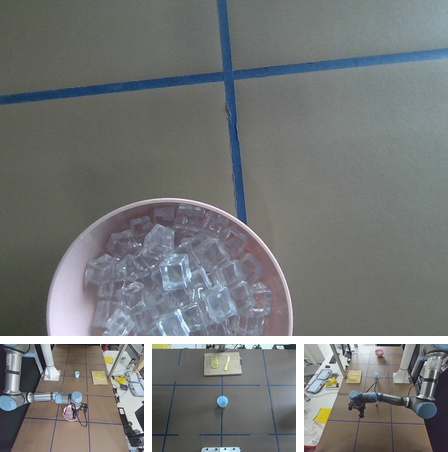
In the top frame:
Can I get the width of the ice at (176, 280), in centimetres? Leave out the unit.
2.6
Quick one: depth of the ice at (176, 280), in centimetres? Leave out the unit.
27.9
